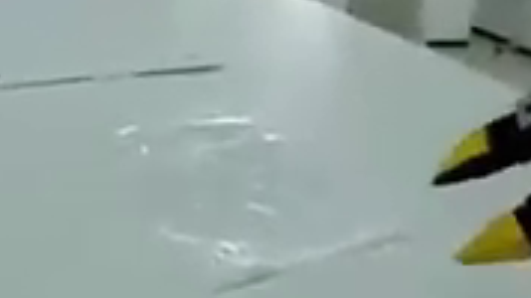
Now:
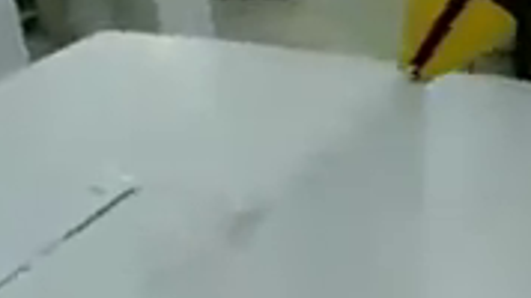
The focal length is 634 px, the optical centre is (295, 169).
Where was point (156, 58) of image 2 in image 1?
[283, 1]
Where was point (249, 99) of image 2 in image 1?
[354, 55]
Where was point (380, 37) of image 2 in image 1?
hidden
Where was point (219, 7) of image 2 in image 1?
hidden
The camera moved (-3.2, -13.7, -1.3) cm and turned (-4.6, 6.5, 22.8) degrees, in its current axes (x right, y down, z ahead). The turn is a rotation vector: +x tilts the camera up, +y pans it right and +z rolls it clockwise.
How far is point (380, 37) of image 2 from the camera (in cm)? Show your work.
Same point in image 1: hidden, so can't triangulate
Depth by eye ≈ 337.4 cm
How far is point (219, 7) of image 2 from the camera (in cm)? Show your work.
Same point in image 1: hidden, so can't triangulate
Depth by eye ≈ 429.5 cm
